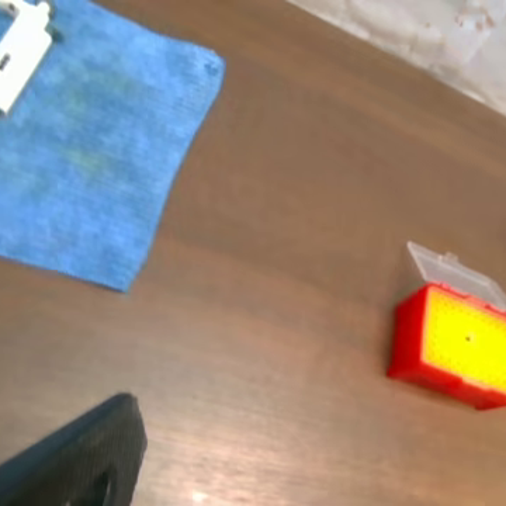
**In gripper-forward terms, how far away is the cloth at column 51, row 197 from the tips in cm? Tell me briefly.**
Around 27.7 cm forward.

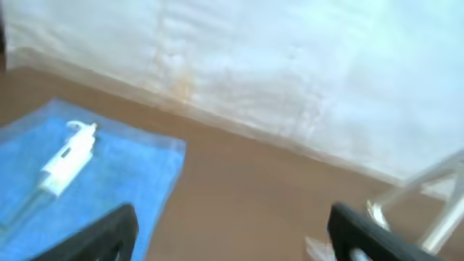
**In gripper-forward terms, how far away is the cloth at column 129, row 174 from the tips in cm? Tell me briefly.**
Around 24.4 cm forward.

